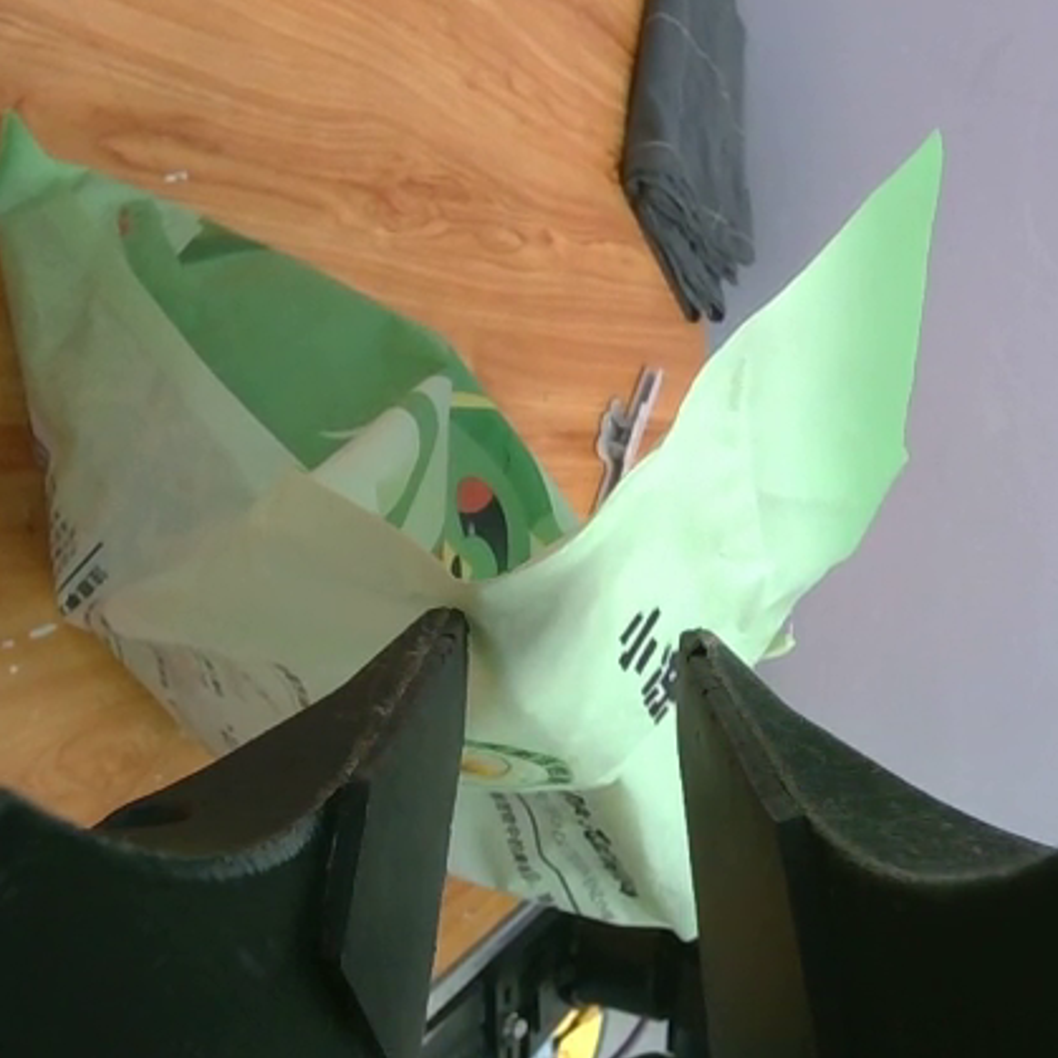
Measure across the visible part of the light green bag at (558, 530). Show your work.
Real size ≈ 18.5 cm
Edge pixels: (54, 520), (859, 537)
Apparent size = √((859 - 54)² + (537 - 520)²) = 805 px
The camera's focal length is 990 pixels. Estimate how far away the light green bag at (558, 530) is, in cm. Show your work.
Distance = focal length × real size / apparent size = 990 × 18.5 / 805 = 22.8 cm
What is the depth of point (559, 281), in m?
0.57
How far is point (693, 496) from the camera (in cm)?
17.1
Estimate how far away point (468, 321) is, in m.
0.48
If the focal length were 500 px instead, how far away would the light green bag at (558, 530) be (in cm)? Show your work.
Distance = focal length × real size / apparent size = 500 × 18.5 / 805 = 11.5 cm
